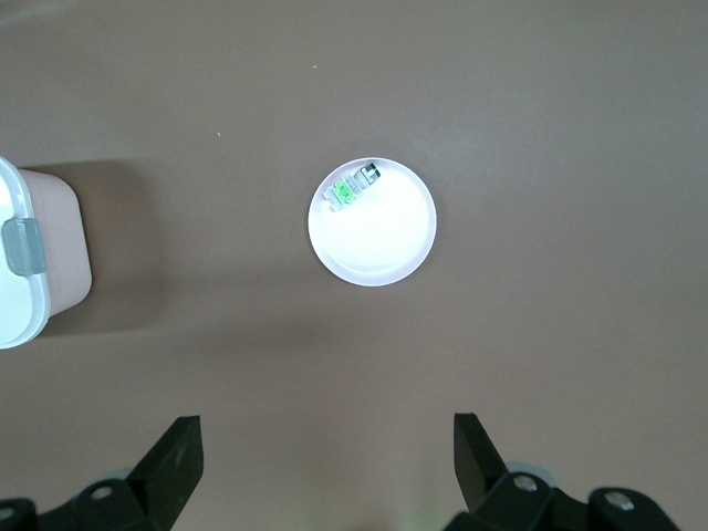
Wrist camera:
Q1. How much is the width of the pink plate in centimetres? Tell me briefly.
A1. About 18.6 cm.

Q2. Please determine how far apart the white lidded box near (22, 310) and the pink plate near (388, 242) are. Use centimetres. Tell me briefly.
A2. Approximately 47.1 cm.

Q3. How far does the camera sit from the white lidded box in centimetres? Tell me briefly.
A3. 50.1 cm or so.

